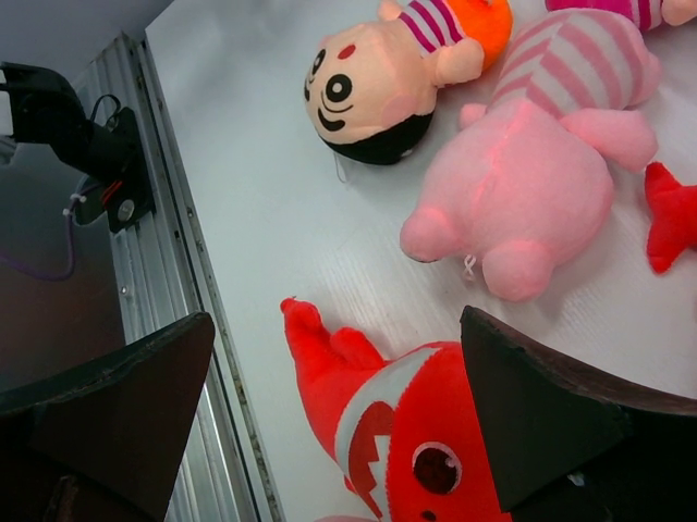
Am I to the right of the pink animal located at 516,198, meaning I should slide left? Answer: No
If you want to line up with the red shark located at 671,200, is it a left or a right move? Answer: Right
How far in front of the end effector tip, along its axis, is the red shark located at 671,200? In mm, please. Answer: 106 mm
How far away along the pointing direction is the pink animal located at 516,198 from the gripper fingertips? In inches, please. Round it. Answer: 4 in
